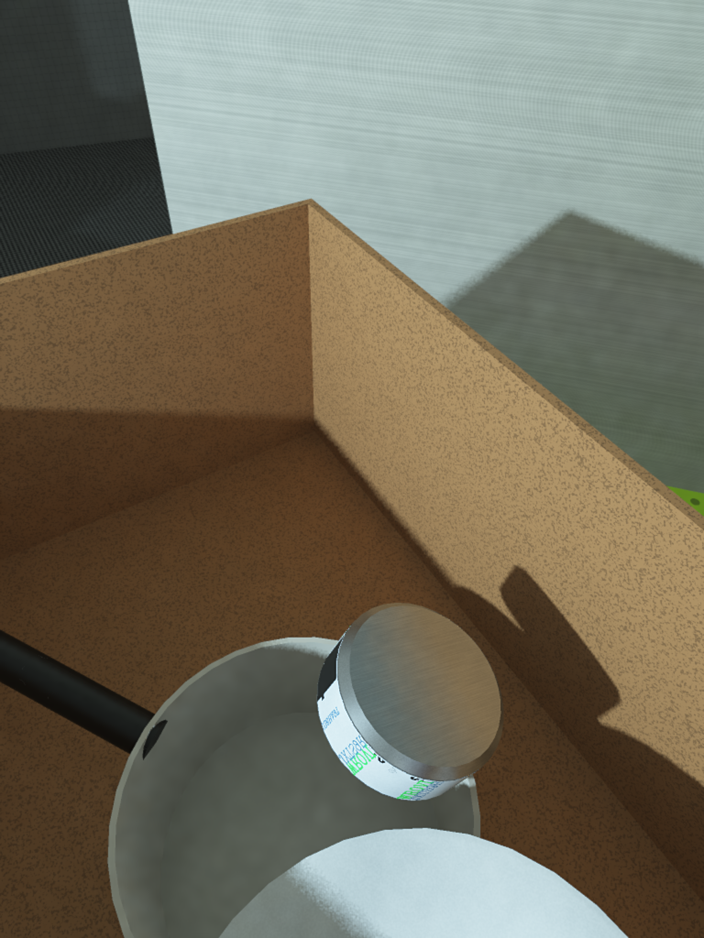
Which is at less depth: the spot at (x=566, y=847) or the can at (x=409, y=702)? Answer in JSON.
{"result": "can at (x=409, y=702)"}
Which is farther out, the spot at (x=115, y=605) or the spot at (x=10, y=119)? Answer in JSON.
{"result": "spot at (x=10, y=119)"}
Is the spot at (x=110, y=569) or the spot at (x=325, y=193) the nearer one? Answer in JSON.
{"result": "spot at (x=110, y=569)"}
how far is the can at (x=409, y=702) from the spot at (x=170, y=638) in real life
Answer in centimetres. Answer in JSON.
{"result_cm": 23.2}
Between the spot at (x=325, y=193) and the spot at (x=110, y=569), how far is it? Answer in centimetres. Answer in JSON.
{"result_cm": 53.0}
